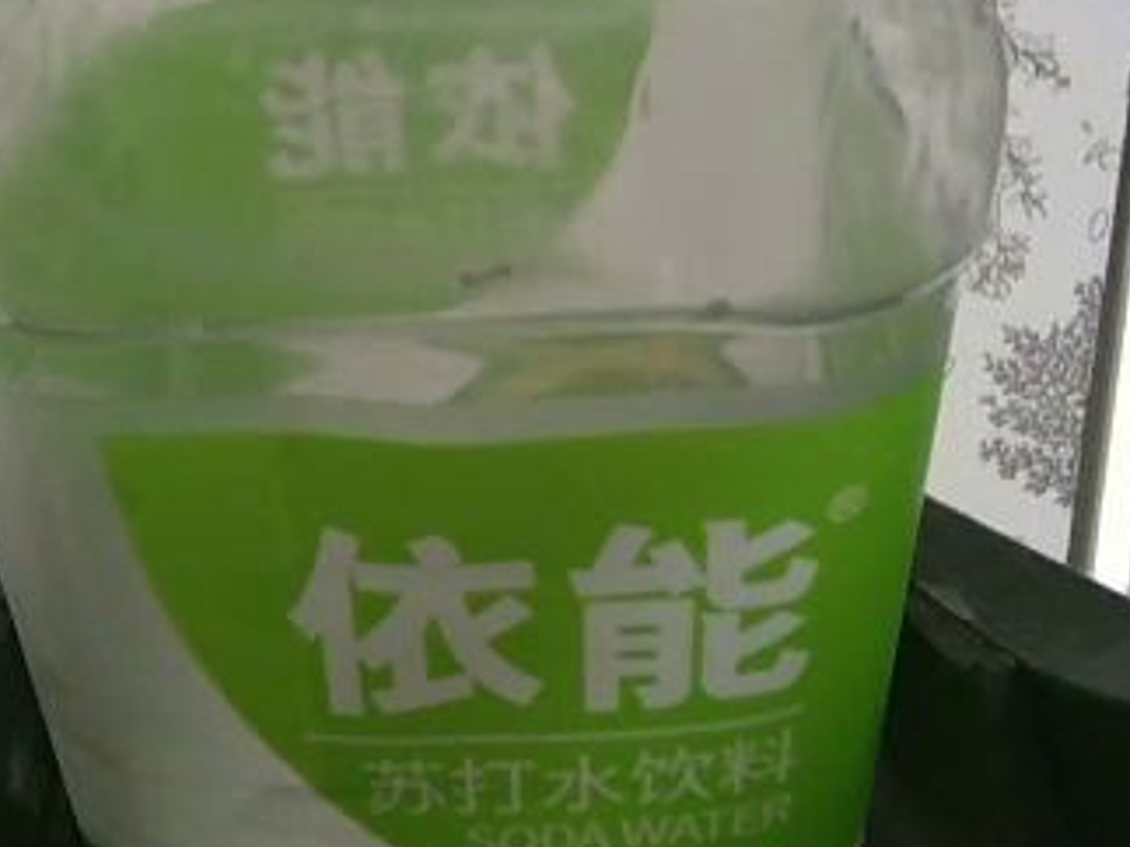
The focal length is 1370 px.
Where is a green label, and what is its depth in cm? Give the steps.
Location: (578, 666)
Edges: (228, 701), (891, 654)
Size in pixels = sqrt((891 - 228)^2 + (701 - 654)^2) = 665 px
Real size ≈ 3.8 cm
Distance = focal length * real size / size in pixels = 1370 * 3.8 / 665 = 7.8 cm
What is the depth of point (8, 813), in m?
0.079
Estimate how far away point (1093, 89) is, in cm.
33.3
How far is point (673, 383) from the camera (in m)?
0.067
